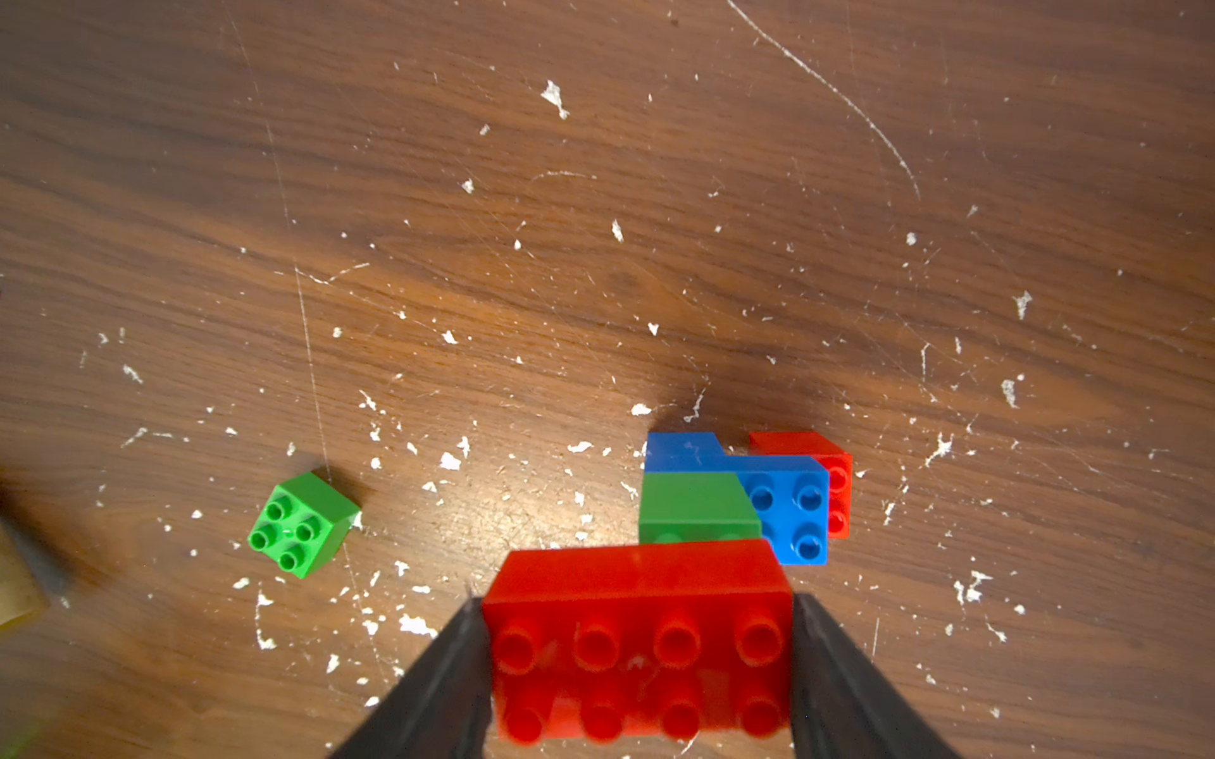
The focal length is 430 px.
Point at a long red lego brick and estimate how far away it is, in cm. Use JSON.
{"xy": [638, 639], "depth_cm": 8.3}
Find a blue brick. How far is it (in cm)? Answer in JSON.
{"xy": [786, 483], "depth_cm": 14.3}
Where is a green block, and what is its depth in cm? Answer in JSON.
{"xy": [305, 520], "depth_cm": 19.9}
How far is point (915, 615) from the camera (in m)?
0.203
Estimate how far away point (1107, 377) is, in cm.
18.7
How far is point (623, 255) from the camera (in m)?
0.196
